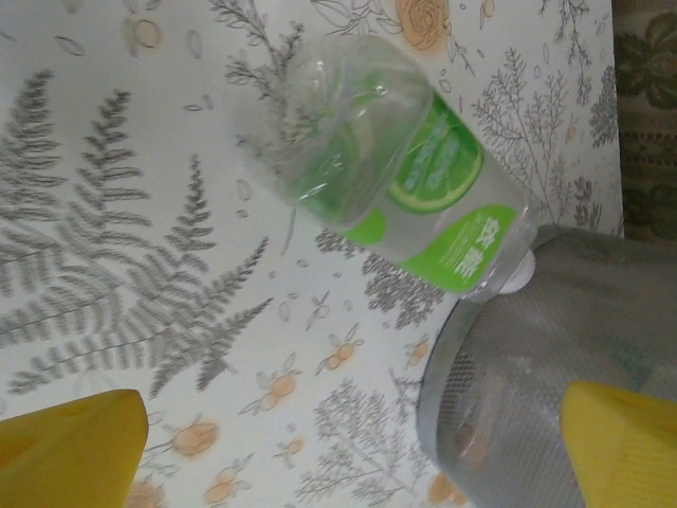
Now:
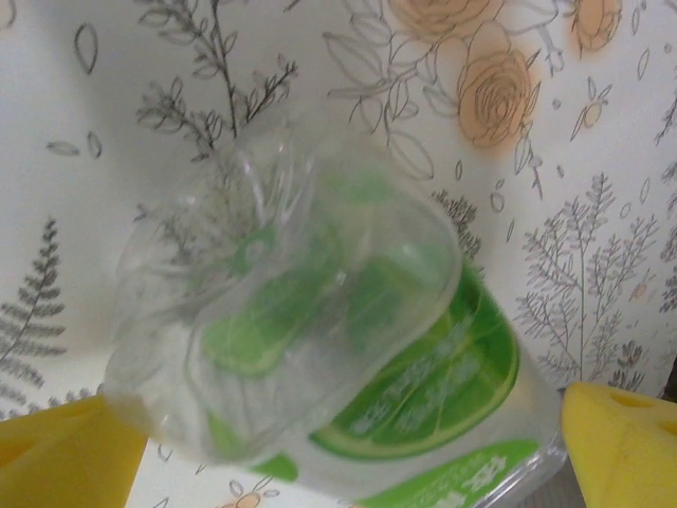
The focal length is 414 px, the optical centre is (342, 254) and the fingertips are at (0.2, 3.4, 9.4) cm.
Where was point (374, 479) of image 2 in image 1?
[424, 230]
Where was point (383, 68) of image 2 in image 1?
[350, 12]
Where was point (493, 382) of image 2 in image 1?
[470, 157]
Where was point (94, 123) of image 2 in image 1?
[206, 88]
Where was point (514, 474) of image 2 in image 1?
[508, 237]
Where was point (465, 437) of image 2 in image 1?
[467, 197]
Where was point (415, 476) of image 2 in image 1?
[445, 229]
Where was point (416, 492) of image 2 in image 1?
[450, 245]
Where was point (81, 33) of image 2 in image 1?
[192, 36]
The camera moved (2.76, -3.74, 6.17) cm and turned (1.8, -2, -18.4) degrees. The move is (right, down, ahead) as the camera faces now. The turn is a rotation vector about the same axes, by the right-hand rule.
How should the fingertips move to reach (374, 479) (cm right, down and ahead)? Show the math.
In image 1: (424, 230)
Lens distortion: small
Without the rotation = (424, 230) rotated by (-1.8, 2, 18.4) degrees = (440, 272)
Parallax in y = 272 - 479 = -207 px
Pixels from centre = 272 - 254 = 18 px
Depth = (focal length × move down - pixels from centre × move ahead) / parallax = (414 × (-3.74) - 18 × 6.17) / (-207) = (-1548.36 - 111.06) / (-207) = -1659.42 / (-207) = 8.0 cm
Right of the camera = (x - centre x) × depth / focal length = (374 - 342) × 8.0 / 414 = 0.6 cm
Down from the camera = (y - centre y) × depth / focal length = (479 - 254) × 8.0 / 414 = 4.3 cm
Offset = (right, down, depth) - fingertips = (0.6, 4.3, 8.0) - (0.2, 3.4, 9.4) = (0.4, 0.9, -1.4) cm
Would the fingertips close on that exact spot? yes
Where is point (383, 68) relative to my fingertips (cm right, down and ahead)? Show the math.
In image 1: (350, 12)
Lens distortion: small
Without the rotation = (350, 12) rotated by (-1.8, 2, 18.4) degrees = (437, 45)
Parallax in x = 437 - 383 = 54 px
Pixels from centre = 437 - 342 = 95 px
Depth = (focal length × move right - pixels from centre × move ahead) / parallax = (414 × 2.76 - 95 × 6.17) / 54 = (1142.64 - 586.15) / 54 = 556.49 / 54 = 10.3 cm
Right of the camera = (x - centre x) × depth / focal length = (383 - 342) × 10.3 / 414 = 1.0 cm
Down from the camera = (y - centre y) × depth / focal length = (68 - 254) × 10.3 / 414 = -4.6 cm
Offset = (right, down, depth) - fingertips = (1.0, -4.6, 10.3) - (0.2, 3.4, 9.4) = (0.8, -8.0, 0.9) cm
Would the fingertips close on that exact spot? no
